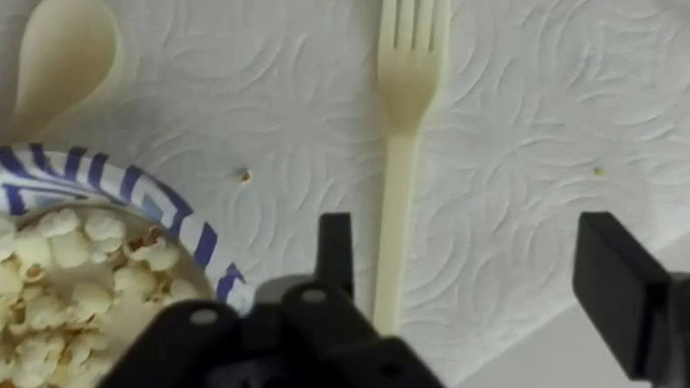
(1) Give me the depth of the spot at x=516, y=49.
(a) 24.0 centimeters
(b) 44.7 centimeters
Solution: a
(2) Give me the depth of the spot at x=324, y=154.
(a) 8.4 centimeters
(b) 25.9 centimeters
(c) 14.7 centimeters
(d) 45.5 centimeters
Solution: b
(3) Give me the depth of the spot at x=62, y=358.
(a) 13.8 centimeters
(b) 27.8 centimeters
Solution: b
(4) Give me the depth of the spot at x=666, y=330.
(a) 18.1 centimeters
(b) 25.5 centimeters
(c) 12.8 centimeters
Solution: c
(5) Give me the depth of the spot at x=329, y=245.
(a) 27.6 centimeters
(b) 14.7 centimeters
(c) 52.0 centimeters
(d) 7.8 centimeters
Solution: b
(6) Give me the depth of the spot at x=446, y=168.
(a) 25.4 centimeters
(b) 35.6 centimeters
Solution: a
